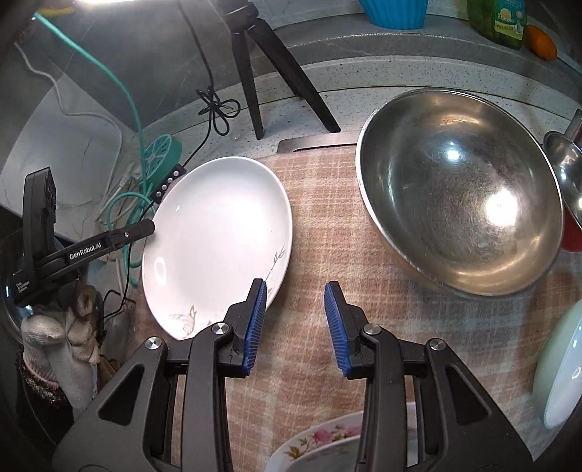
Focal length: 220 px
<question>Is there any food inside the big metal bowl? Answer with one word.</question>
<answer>No</answer>
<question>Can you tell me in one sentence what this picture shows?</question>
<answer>A black gripper with blue-tipped fingers reaches over a checked cloth set with plates and a shiny metal bowl, while a second gripper and a gloved hand appear at the left.</answer>
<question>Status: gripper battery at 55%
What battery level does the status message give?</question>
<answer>55%</answer>
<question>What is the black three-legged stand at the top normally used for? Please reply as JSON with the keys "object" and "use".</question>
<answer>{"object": "tripod", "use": "holding a camera or other device steady"}</answer>
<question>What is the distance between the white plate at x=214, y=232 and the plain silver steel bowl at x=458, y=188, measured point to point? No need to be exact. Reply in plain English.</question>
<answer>The direct distance between the white plate at x=214, y=232 and the plain silver steel bowl at x=458, y=188 works out to 220 mm.</answer>
